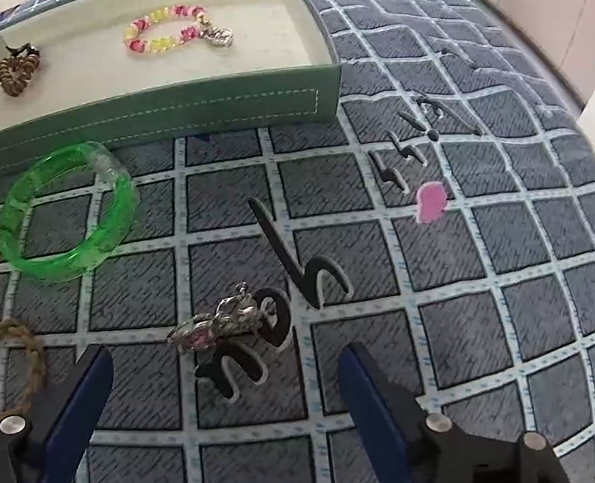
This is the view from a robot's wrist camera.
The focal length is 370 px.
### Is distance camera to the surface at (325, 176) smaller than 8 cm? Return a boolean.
False

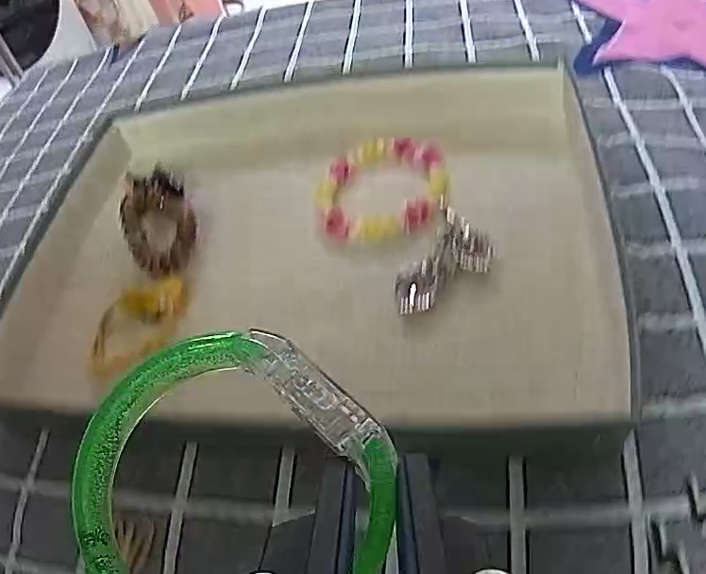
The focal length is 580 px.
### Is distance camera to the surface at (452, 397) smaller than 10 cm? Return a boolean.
False

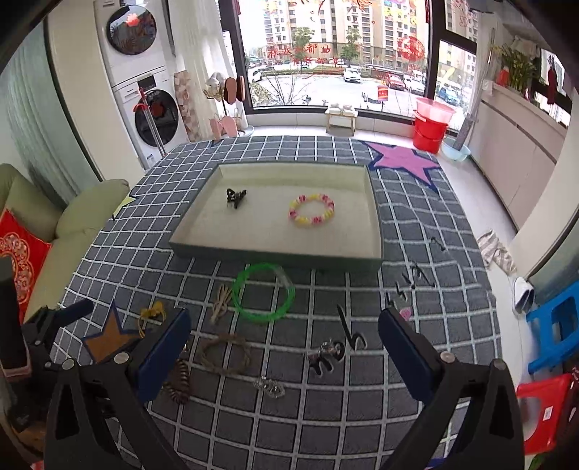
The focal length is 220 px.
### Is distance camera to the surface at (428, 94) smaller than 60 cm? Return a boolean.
False

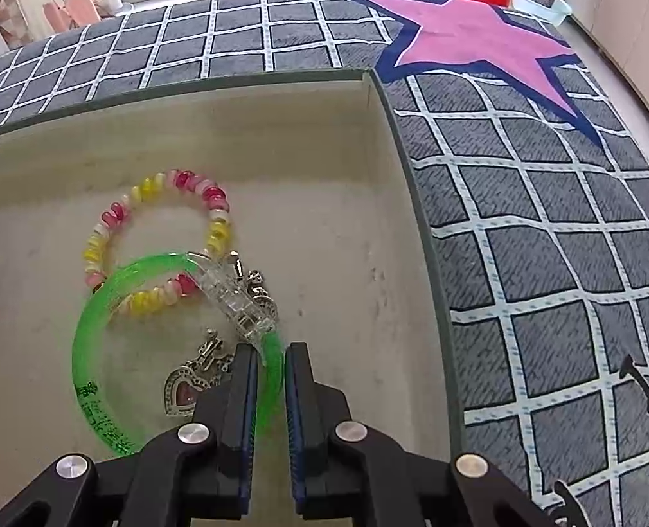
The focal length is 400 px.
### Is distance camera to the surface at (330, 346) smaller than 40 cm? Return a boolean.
True

